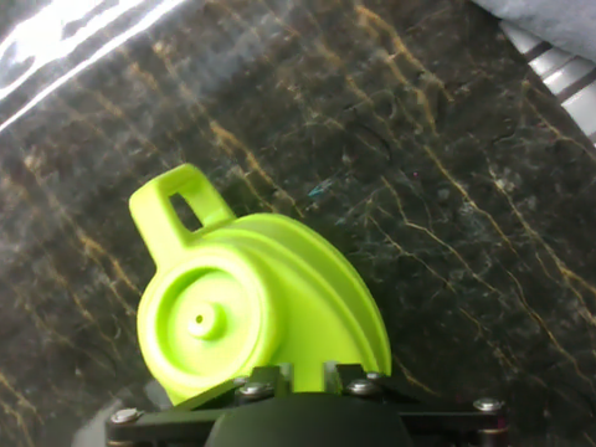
Where along the depth axis is the can at (242, 309), counting from the camera? (in inches) A rough figure will do.

About 12 in.

At what distance from the camera does the spot at pixel (353, 98) appear? (in inches) A rough figure will do.

About 18 in.

Range to the spot at pixel (168, 224)? (in inches) A rough figure will do.

About 13 in.

Compare the depth of the spot at pixel (461, 267) and the spot at pixel (180, 345). Which is farther?

The spot at pixel (461, 267).

what depth is the spot at pixel (360, 113) at
(in inches) A rough figure will do.

About 18 in.

